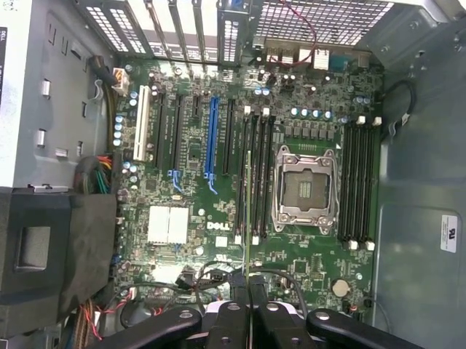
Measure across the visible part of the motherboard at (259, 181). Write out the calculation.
Physical span ≈ 30.8 cm
Edge pixels: (121, 175), (376, 187)
Span in the image = √((376 − 121)² + (187 − 175)²) = 255 px
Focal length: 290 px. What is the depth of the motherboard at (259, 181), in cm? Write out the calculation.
Distance = focal length × physical span ÷ span in the image = 290 × 30.8 ÷ 255 = 35.0 cm
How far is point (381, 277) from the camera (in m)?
0.336
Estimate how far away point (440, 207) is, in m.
0.249
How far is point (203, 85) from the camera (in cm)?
34.6
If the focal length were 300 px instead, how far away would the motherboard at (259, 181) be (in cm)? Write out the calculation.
Distance = focal length × physical span ÷ span in the image = 300 × 30.8 ÷ 255 = 36.2 cm
